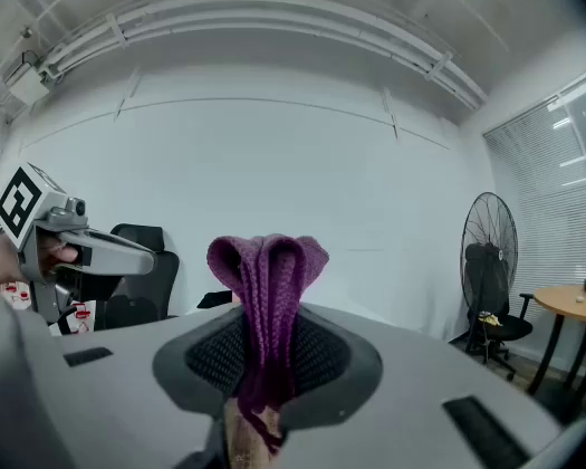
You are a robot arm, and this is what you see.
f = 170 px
The z-distance from the camera to the point at <290, 225> is 103.5 centimetres.
The Euclidean distance from the point at <282, 69> to the point at <317, 223> measures 137.3 centimetres.
Between the point at <231, 171> and the point at <409, 188>, the greater distance from the camera belongs to the point at <409, 188>.
The point at <282, 69> is at a depth of 107.5 centimetres.
The point at <317, 223> has a depth from the camera of 106.8 centimetres.
